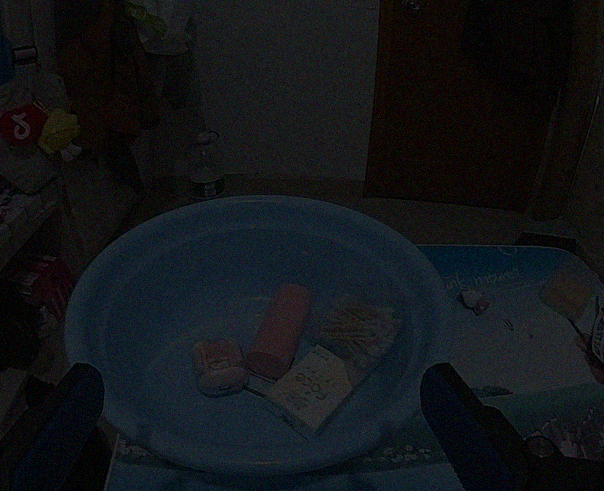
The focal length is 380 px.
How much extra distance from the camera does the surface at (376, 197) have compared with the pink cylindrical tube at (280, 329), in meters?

~1.50 meters

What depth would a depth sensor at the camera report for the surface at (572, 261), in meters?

~0.47 meters

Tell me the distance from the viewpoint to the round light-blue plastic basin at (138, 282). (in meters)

~0.29 meters

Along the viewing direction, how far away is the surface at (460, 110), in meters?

~1.54 meters

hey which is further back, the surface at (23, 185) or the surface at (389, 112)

the surface at (389, 112)

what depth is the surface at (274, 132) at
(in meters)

~1.64 meters

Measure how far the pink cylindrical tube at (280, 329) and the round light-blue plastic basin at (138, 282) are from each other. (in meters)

~0.12 meters

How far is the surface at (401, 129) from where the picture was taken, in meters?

~1.61 meters

